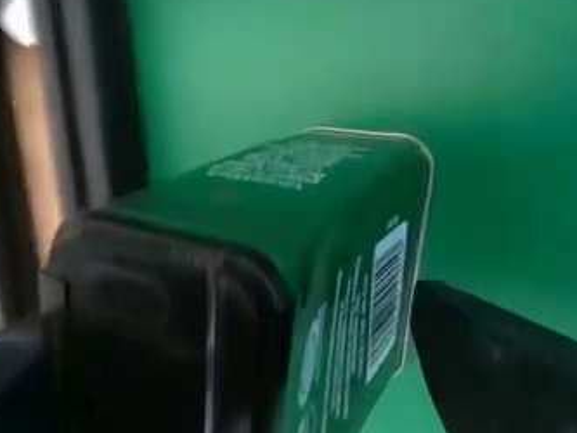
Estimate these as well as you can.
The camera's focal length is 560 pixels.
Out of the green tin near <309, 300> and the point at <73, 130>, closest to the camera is the green tin near <309, 300>.
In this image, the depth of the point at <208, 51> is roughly 13.9 cm.
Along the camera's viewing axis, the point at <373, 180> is 9.2 cm out.
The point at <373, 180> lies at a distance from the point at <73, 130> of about 8.8 cm.
